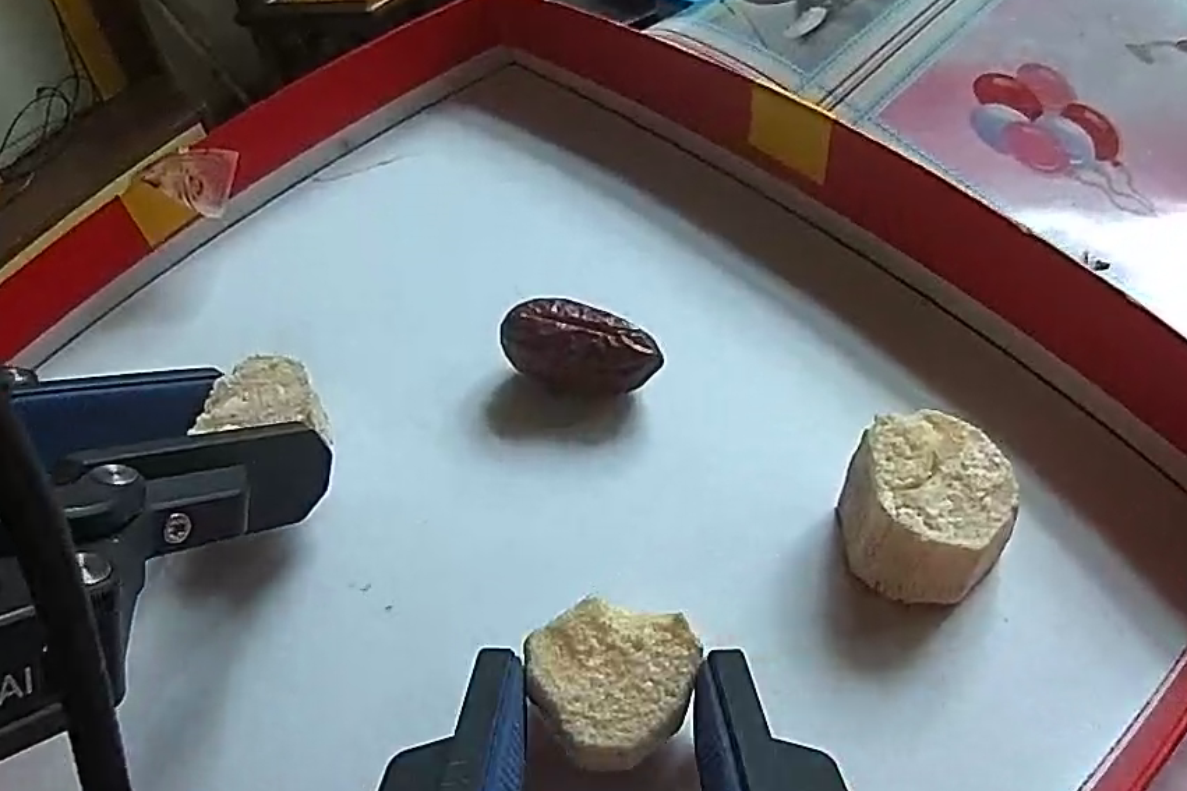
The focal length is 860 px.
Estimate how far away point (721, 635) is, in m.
0.14
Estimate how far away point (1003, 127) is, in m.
0.21
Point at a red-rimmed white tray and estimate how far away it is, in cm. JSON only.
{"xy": [515, 148], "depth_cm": 23.3}
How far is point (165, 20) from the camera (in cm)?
146.7
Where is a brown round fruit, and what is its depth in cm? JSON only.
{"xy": [576, 349], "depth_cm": 16.2}
